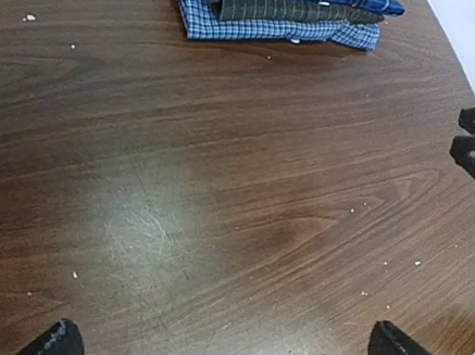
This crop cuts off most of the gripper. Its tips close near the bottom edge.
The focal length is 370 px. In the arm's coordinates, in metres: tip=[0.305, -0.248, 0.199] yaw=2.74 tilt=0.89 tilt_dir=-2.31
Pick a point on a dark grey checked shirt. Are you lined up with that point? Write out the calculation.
Dark grey checked shirt: pixel (299, 10)
Where the gripper would land if lowered straight down: (128, 313)
Gap right in the image: about 0.140 m
Gap up in the image: about 0.303 m
Image right, in the arm's axes = (cos(yaw), sin(yaw)) = (cos(2.74), sin(2.74)) = (-0.920, 0.391)
Image up, in the arm's axes = (-sin(yaw), cos(yaw)) = (-0.391, -0.920)
Move = gap right * image right + gap up * image up = 0.140 * (-0.920, 0.391) + 0.303 * (-0.391, -0.920) = (-0.247, -0.224) m
New position = tip + move = (0.305, -0.248) + (-0.247, -0.224) = (0.058, -0.472) m
Distance to move = sqrt((-0.247)^2 + (-0.224)^2) = 0.333 m
Lined up (within 0.02 m)? 0.333 >= 0.02, so no
